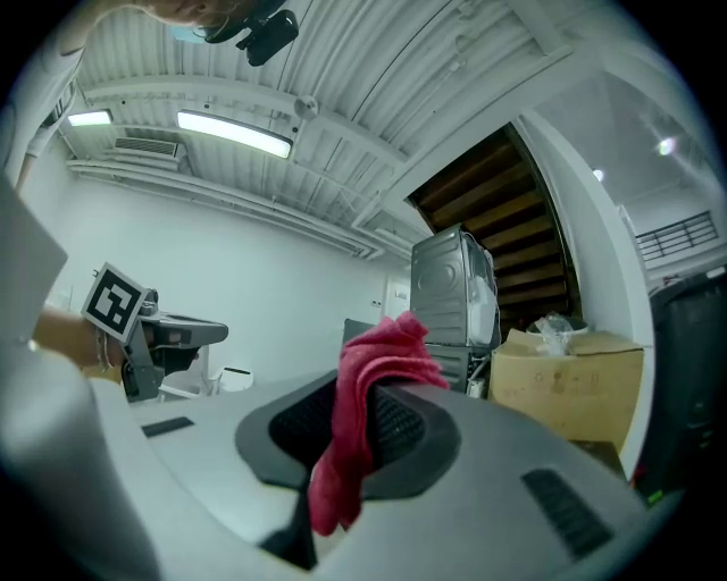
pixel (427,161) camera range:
124 cm.
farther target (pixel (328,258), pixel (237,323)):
Pixel (328,258).
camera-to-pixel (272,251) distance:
225 cm.
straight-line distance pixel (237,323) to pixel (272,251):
108 cm.
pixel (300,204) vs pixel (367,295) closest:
Pixel (300,204).
